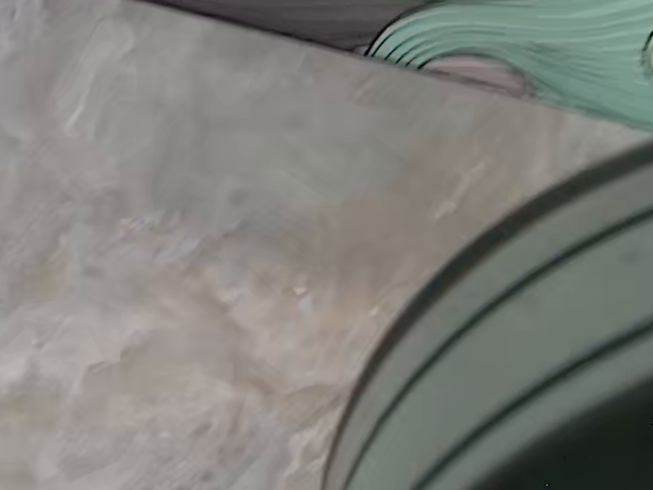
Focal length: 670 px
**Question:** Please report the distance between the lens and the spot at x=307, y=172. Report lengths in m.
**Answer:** Approximately 0.522m.

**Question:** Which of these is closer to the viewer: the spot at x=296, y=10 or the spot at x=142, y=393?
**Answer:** The spot at x=142, y=393.

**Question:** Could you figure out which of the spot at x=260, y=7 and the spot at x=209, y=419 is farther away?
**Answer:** The spot at x=260, y=7.

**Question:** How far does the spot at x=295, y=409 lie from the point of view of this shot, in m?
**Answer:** Approximately 0.447m.

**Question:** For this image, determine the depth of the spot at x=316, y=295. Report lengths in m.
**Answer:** Approximately 0.481m.

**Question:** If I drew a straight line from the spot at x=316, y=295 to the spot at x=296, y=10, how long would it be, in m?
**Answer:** Approximately 0.247m.

